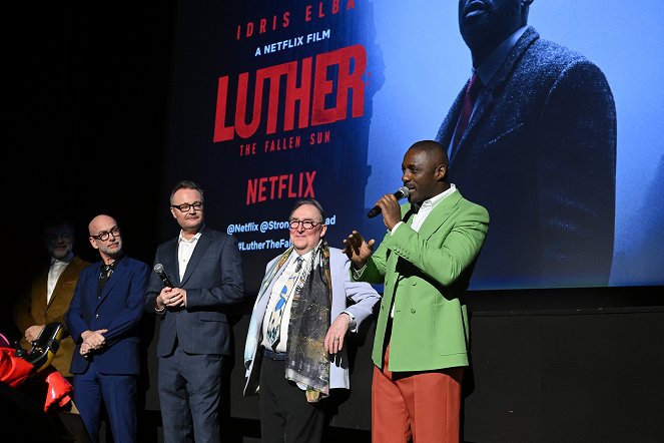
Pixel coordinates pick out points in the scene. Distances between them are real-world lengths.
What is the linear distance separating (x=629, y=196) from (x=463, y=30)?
121cm

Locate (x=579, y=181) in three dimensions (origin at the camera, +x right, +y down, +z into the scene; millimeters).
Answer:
(1067, -171, 3689)

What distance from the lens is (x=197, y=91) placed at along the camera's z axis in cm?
547

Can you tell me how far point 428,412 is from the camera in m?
2.85

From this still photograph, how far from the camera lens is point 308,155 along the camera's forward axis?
4.75 meters

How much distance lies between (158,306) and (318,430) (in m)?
1.04

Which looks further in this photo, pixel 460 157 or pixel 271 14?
pixel 271 14

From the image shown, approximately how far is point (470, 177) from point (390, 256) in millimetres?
1039

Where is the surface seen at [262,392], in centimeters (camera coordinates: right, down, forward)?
(-28, 70, 353)

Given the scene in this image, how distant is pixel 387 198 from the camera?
286cm

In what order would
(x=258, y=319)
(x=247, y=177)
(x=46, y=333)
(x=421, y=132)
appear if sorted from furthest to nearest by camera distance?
(x=247, y=177) → (x=421, y=132) → (x=258, y=319) → (x=46, y=333)

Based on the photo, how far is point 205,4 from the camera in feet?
18.1

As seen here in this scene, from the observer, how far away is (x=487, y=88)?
408cm

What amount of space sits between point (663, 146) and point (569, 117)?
454 millimetres

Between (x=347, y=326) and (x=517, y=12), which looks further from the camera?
(x=517, y=12)

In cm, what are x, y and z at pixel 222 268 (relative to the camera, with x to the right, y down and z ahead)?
(-51, 22, 401)

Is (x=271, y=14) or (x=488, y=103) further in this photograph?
(x=271, y=14)

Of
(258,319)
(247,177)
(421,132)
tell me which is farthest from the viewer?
(247,177)

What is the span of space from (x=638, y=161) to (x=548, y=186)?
16.1 inches

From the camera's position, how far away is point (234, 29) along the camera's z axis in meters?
5.32

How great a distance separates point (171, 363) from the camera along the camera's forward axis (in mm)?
3957

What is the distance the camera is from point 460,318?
291cm

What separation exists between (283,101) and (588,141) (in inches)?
75.6
